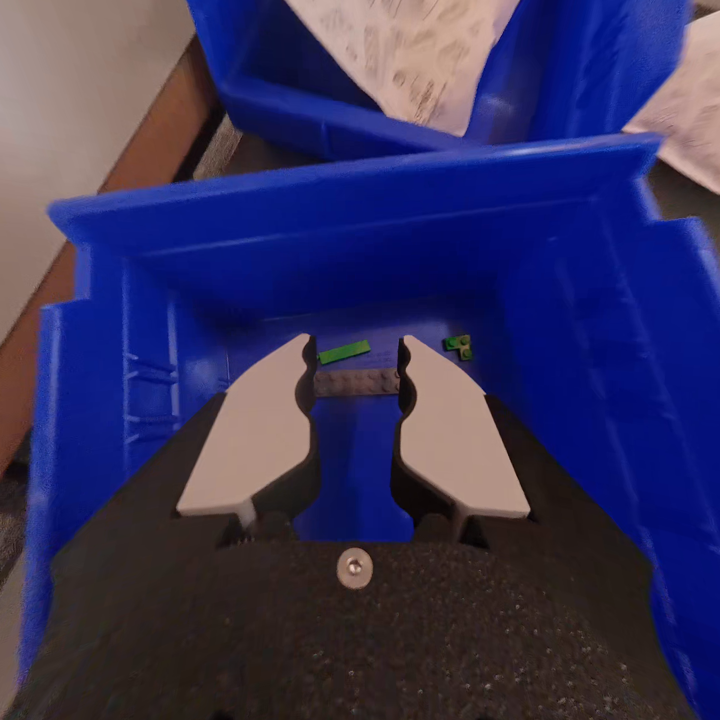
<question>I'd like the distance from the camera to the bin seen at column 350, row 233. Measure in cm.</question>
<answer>13.1 centimetres</answer>
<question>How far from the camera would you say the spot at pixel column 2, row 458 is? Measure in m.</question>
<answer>0.140 metres</answer>
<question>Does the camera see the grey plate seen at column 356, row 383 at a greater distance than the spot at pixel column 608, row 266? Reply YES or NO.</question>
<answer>YES</answer>
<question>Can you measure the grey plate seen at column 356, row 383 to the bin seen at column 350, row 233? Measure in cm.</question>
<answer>8.7 centimetres</answer>
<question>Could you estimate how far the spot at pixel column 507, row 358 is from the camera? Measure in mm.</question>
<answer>193 millimetres</answer>
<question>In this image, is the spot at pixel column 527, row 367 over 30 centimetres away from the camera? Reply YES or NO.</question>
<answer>NO</answer>
